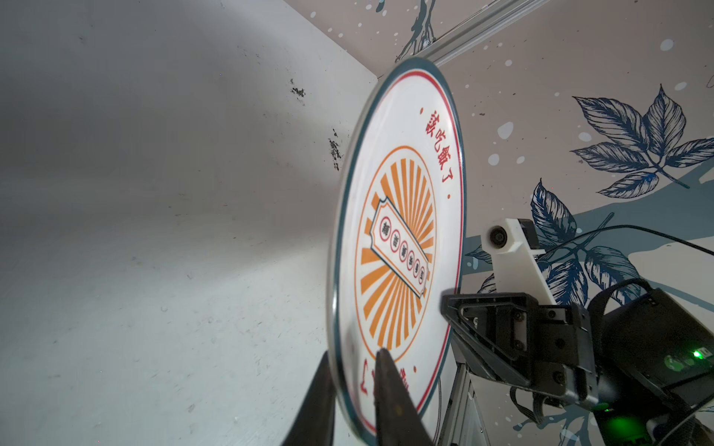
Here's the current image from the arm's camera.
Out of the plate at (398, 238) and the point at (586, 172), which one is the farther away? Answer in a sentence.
Looking at the plate at (398, 238) and the point at (586, 172), the one further back is the point at (586, 172).
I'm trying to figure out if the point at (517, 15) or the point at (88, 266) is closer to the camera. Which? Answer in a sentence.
From the camera's viewpoint, the closer of the point at (517, 15) and the point at (88, 266) is the point at (88, 266).
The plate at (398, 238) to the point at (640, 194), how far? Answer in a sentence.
The actual distance between the plate at (398, 238) and the point at (640, 194) is close to 583 mm.
